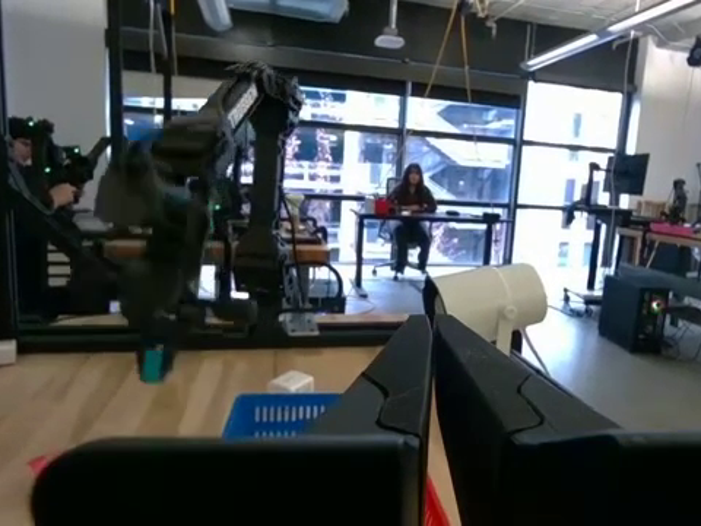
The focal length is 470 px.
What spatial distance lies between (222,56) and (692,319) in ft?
13.426

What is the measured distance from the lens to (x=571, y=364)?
2839 millimetres

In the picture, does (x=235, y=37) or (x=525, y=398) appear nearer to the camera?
(x=525, y=398)

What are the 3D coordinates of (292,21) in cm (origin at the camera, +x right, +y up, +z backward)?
(-47.7, 204.3, -405.4)

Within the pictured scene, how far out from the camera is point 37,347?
717 millimetres

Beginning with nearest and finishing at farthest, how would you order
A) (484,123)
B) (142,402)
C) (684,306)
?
(142,402), (684,306), (484,123)

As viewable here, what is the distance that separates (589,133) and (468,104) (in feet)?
4.102

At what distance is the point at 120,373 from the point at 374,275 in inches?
143.80

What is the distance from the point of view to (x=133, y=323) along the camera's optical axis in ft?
1.645

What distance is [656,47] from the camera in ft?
13.454

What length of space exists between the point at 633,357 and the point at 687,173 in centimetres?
211.1

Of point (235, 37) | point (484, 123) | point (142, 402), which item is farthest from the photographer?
point (484, 123)

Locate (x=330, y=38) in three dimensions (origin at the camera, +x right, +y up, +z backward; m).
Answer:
(-0.160, 1.931, -4.108)

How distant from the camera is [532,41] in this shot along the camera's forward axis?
4.284m

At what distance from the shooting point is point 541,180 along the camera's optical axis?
4.488 meters

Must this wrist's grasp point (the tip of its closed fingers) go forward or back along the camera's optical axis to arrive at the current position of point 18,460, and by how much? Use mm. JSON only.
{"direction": "forward", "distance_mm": 356}

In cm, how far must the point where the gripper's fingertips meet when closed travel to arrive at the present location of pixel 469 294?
53.1

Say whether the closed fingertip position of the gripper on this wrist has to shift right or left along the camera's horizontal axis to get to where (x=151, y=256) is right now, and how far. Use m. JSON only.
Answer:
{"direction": "left", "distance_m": 0.207}

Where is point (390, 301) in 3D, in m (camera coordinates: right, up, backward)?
(0.303, -0.282, -3.493)

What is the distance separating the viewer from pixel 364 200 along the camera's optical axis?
14.245ft

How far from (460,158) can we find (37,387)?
423.4 centimetres

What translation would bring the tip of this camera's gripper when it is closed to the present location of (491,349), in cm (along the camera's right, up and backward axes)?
(0.5, 0.2, 2.4)

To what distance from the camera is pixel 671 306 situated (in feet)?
10.033

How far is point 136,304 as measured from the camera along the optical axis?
48.6cm

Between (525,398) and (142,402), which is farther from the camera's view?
(142,402)

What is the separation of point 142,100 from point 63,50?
682mm

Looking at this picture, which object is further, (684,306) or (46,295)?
(684,306)
